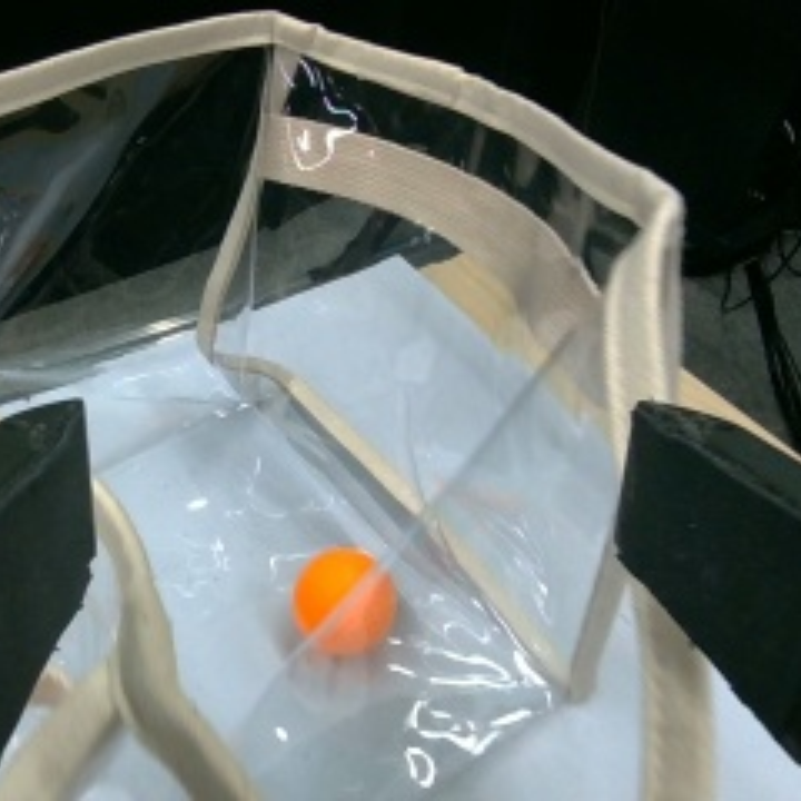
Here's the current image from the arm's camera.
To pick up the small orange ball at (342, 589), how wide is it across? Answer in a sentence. The small orange ball at (342, 589) measures 3.9 cm across.
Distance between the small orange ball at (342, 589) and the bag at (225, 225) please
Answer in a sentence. A string stretched from the small orange ball at (342, 589) to the bag at (225, 225) would measure 15.9 cm.
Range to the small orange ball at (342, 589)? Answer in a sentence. The distance from the camera to the small orange ball at (342, 589) is 27.9 cm.
